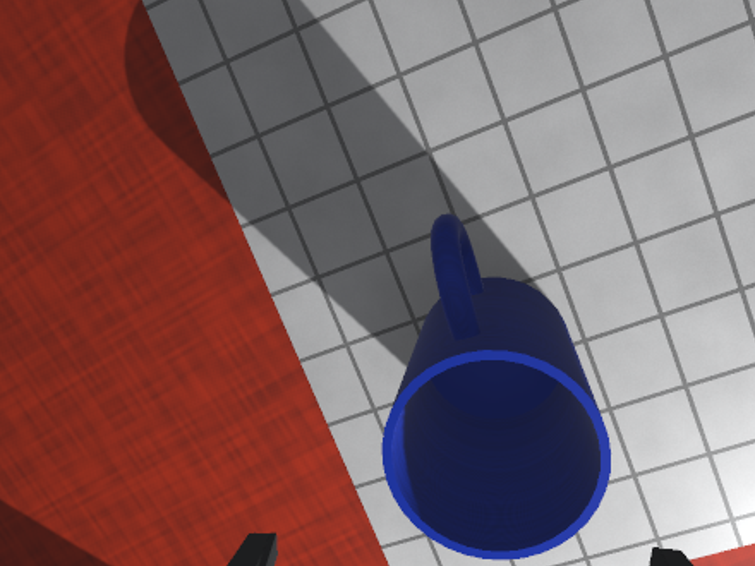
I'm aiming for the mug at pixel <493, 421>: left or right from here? right
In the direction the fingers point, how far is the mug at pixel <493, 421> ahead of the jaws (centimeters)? Estimated 14.5 cm.
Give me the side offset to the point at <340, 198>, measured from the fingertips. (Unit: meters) Around 0.047 m left.
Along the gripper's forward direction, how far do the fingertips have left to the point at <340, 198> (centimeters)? 17.2 cm forward.
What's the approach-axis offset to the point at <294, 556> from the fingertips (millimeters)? About 149 mm.
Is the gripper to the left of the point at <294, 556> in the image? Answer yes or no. no
